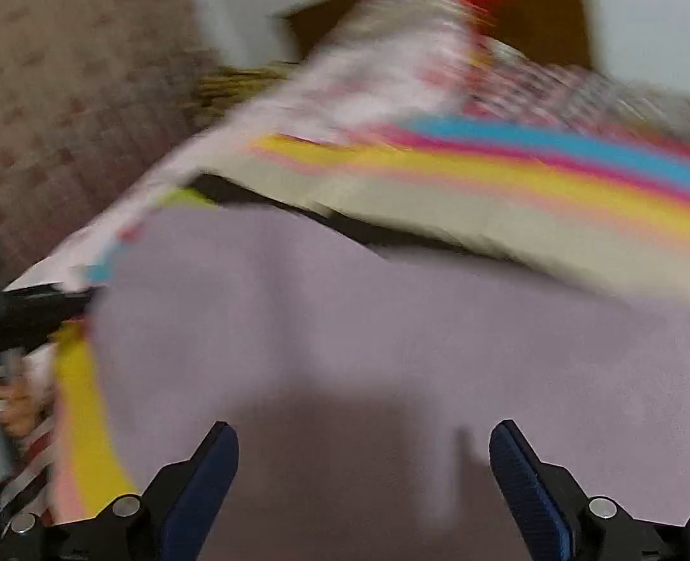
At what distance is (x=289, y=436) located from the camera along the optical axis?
18.7 cm

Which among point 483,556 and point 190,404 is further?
point 190,404

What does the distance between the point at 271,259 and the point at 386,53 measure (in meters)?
1.044

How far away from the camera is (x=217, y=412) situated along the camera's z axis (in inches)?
8.36

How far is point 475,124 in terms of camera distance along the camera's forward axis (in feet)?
1.356

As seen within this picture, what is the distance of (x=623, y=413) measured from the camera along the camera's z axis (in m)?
0.135

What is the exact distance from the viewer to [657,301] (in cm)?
16.6

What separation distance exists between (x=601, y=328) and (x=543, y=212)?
0.113 metres

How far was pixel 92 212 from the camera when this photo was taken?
1.620m

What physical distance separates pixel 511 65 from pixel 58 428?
152.9 cm

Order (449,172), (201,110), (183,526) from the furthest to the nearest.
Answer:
(201,110), (449,172), (183,526)

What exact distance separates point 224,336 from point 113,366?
0.387 ft

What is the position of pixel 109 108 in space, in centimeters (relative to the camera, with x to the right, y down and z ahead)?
(-116.7, -88.8, 157.9)

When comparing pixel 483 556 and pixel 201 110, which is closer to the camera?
pixel 483 556

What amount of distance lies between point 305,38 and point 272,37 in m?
0.252

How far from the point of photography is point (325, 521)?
0.148 meters

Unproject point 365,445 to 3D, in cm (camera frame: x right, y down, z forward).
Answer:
(0.9, 7.6, 17.1)

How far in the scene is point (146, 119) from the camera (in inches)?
69.58

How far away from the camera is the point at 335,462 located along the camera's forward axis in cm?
16.9

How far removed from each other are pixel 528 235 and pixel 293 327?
6.46 inches

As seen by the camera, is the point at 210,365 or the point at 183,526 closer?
the point at 183,526

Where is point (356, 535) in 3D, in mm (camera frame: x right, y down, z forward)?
(4, 105, 139)

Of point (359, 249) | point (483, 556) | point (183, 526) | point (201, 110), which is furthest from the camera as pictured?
point (201, 110)
